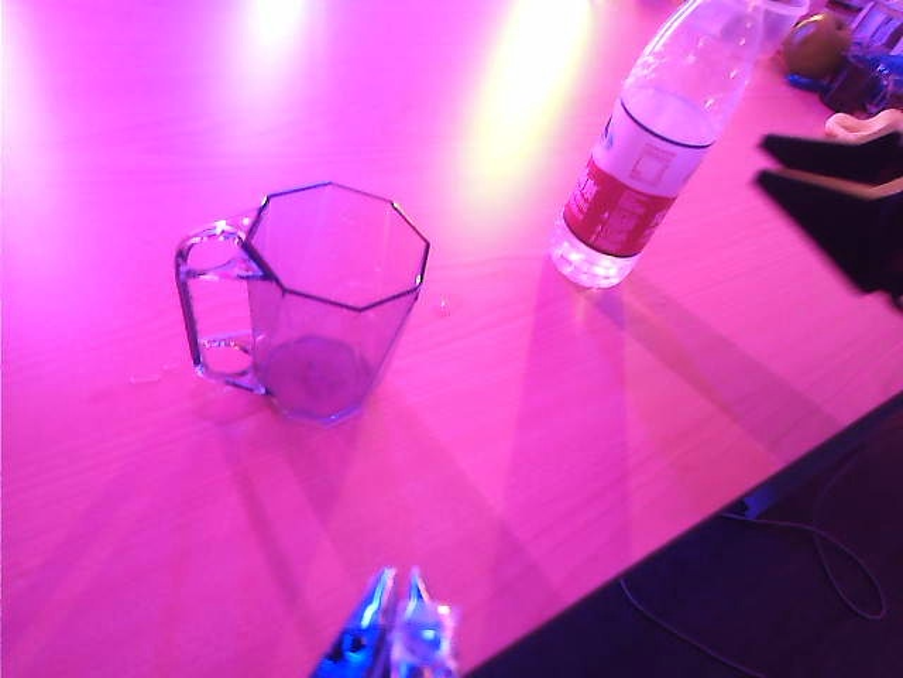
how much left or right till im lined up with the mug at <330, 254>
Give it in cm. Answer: left 6.1 cm
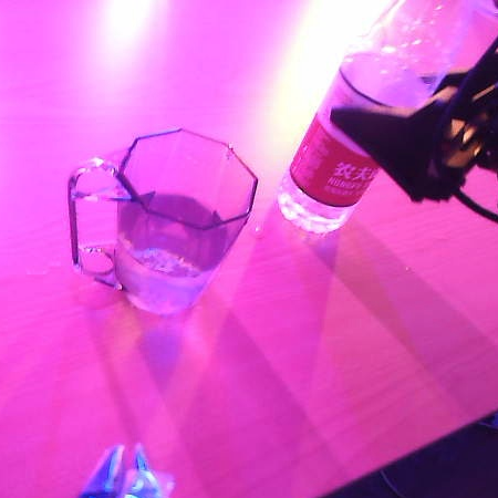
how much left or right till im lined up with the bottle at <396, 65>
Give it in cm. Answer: right 14.6 cm
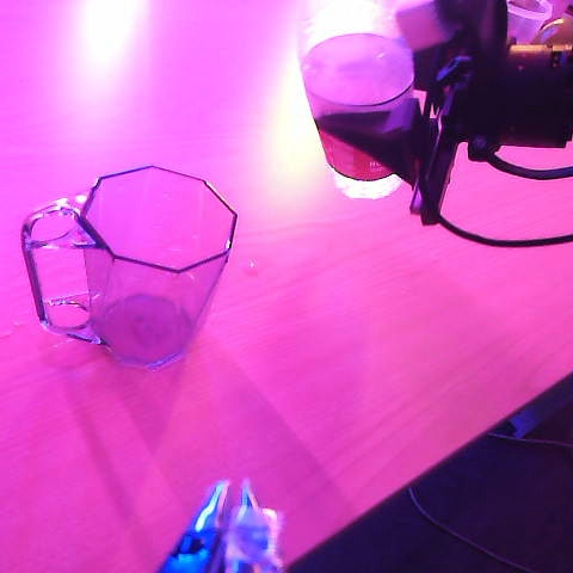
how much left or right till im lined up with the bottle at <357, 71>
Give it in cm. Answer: right 5.0 cm
